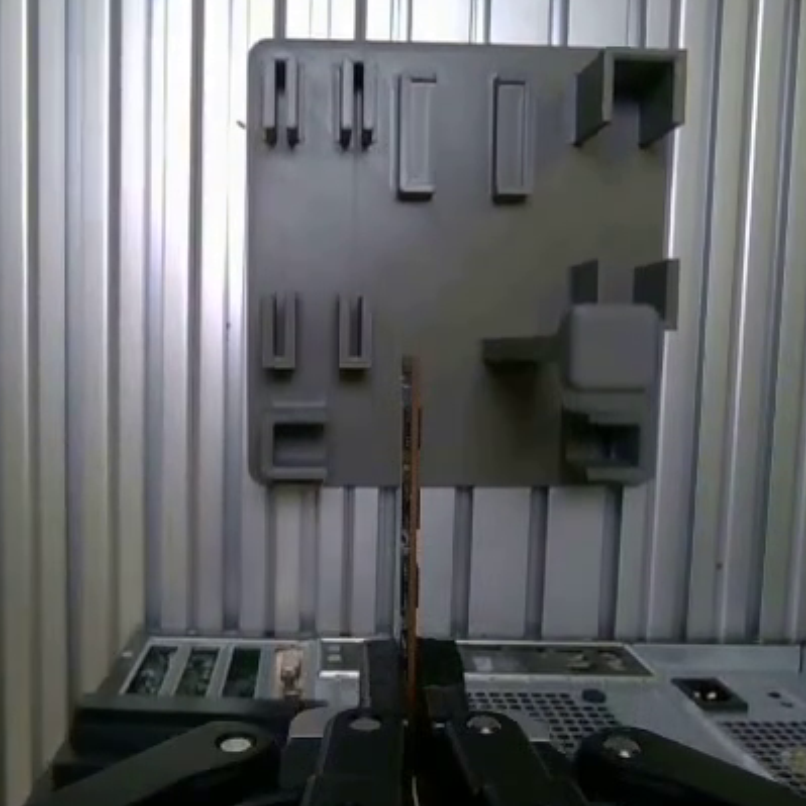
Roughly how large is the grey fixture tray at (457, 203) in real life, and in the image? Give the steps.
Actual size ≈ 21.2 cm
Edge pixels: (456, 483), (468, 47)
Apparent size = sqrt((468 - 456)^2 + (483 - 47)^2) = 436 px
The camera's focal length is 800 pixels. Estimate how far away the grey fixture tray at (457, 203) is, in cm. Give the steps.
Depth = focal length * actual size / apparent size = 800 * 21.2 / 436 = 38.9 cm
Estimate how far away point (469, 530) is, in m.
0.412
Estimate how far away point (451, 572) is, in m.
0.410
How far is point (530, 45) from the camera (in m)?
0.383
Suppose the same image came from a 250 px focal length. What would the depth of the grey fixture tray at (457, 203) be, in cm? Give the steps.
Depth = focal length * actual size / apparent size = 250 * 21.2 / 436 = 12.2 cm
